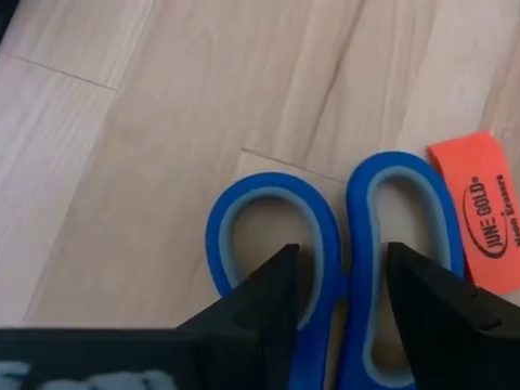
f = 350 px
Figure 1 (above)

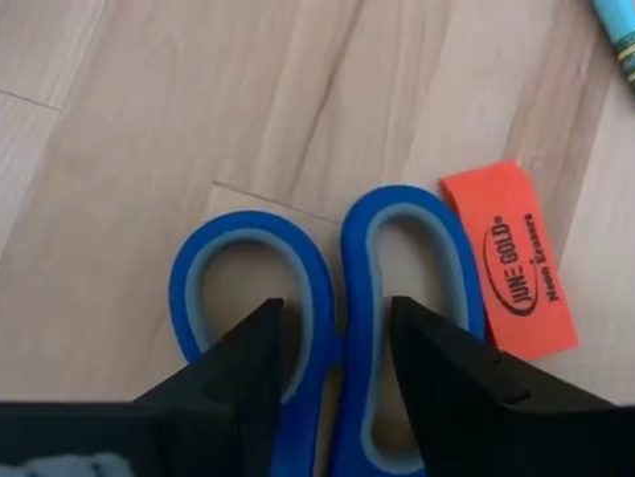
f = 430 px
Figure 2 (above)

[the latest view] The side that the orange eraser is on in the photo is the right.
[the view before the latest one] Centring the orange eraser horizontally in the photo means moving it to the left.
